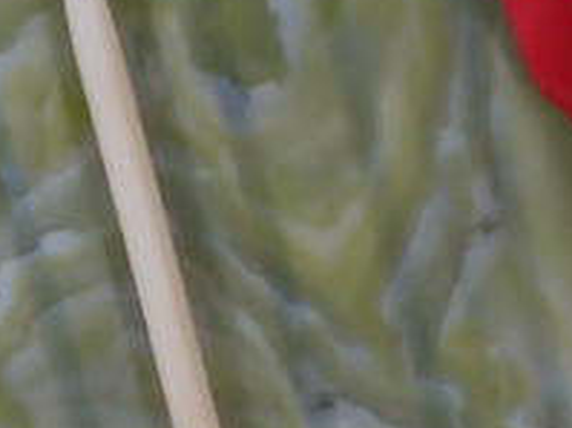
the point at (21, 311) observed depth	455 mm
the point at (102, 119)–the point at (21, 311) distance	75 mm
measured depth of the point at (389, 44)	431 mm
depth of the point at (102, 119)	433 mm
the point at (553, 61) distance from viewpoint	414 mm
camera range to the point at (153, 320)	436 mm
